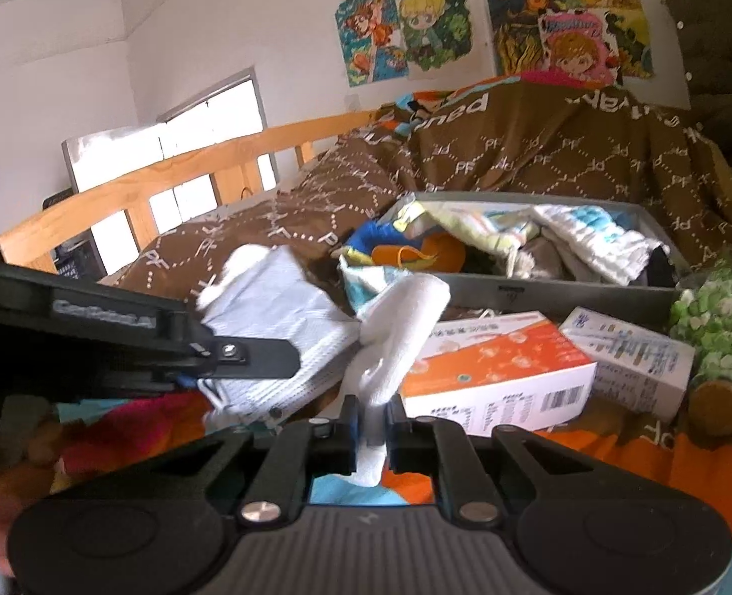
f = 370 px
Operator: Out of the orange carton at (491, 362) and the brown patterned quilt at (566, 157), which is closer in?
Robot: orange carton
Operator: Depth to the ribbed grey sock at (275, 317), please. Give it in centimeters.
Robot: 18.0
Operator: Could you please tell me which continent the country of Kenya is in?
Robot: Africa
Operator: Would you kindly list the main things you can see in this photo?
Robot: I can see a black gripper, a white cloth item, a grey cloth bundle, cardboard boxes, a grey bin of fabric items, a green plant-like object, a brown patterned blanket, a wooden rail and colourful posters.
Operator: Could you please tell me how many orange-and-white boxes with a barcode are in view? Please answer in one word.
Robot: One
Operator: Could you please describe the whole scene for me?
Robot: A black gripper is in the foreground, with a white piece of cloth at its jaws. Beyond it are boxes, a grey cloth bundle and a bin of colourful fabric items, set on bright bedding with a brown patterned blanket behind. A wooden rail runs along the left side, and cartoon posters hang on the pale wall.
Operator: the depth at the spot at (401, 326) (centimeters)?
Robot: 13.7
